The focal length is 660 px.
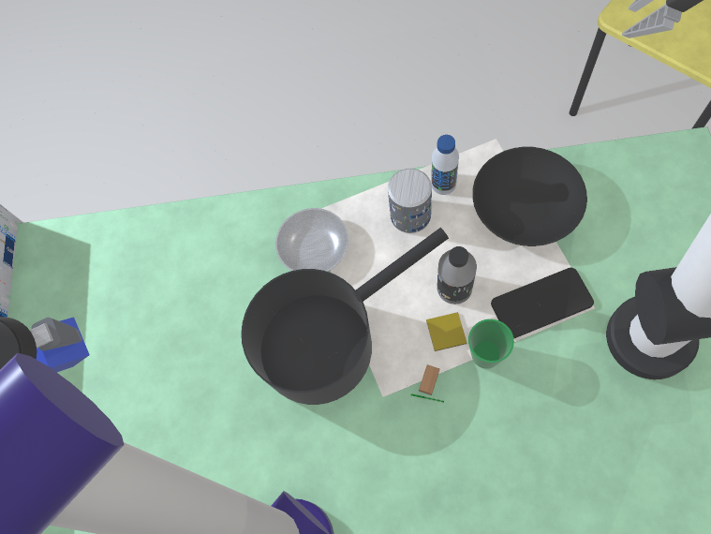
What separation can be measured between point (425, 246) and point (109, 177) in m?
1.76

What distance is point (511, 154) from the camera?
1.19m

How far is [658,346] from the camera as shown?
987mm

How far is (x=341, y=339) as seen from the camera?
1.12 metres

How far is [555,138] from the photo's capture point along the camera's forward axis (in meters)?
2.31

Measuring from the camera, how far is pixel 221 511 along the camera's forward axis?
0.63m

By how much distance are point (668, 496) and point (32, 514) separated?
3.007ft

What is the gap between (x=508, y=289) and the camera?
1.13 m

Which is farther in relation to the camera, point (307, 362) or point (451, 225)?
point (451, 225)

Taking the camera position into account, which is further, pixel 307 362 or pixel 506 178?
pixel 506 178

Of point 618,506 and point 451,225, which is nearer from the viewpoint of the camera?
point 618,506

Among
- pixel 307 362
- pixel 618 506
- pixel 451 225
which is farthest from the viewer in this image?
pixel 451 225

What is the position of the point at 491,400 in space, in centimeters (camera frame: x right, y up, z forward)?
(22.0, -21.6, 106.5)

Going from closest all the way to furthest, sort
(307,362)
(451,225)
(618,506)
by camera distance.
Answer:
(618,506) → (307,362) → (451,225)

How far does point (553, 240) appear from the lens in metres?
1.12

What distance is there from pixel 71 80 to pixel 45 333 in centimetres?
224.1

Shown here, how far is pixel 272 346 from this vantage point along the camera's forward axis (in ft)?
3.70

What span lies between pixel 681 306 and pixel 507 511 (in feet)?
1.31

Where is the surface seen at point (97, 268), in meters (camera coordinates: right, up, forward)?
(-0.480, -0.003, 1.223)

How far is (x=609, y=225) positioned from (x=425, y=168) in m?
0.34

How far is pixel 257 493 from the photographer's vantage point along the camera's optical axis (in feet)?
3.43

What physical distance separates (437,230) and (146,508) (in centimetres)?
64.8

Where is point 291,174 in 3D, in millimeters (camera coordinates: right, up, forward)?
(-229, 331, 2358)
